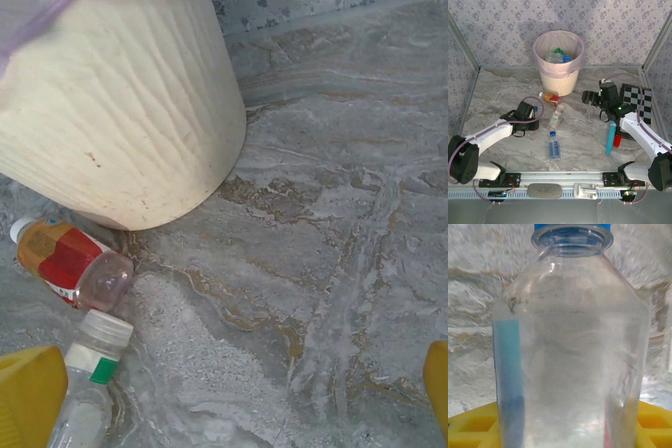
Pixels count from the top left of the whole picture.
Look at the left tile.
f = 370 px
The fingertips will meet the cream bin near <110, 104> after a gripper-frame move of 3 in to the left, 2 in up and 6 in forward.
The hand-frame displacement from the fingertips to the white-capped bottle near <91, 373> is 4 in to the left, 6 in down and 5 in forward.
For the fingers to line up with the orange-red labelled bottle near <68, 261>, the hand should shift 6 in to the left.
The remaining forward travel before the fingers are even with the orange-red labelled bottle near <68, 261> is 8 in.
